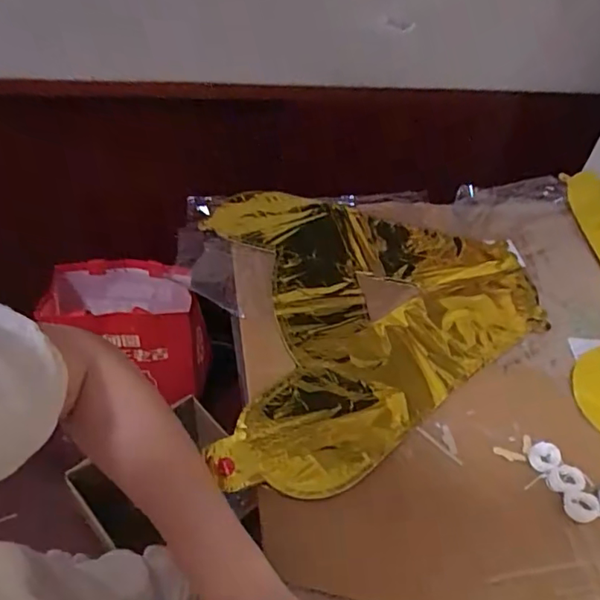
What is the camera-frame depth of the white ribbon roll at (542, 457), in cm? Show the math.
Edges: (527, 457), (561, 457)
Physical span across the line of sight ≈ 2.9 cm
Span in the image = 561 - 527 = 34 px
Focal length ≈ 550 px
Distance = focal length · physical span / span in the image = 550 · 2.9 / 34 = 46.9 cm
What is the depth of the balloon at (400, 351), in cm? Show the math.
Edges: (222, 487), (506, 245)
Physical span across the line of sight ≈ 38.7 cm
Span in the image = √((506 - 222)² + (487 - 245)²) = 373 px
Distance = focal length · physical span / span in the image = 550 · 38.7 / 373 = 57.1 cm
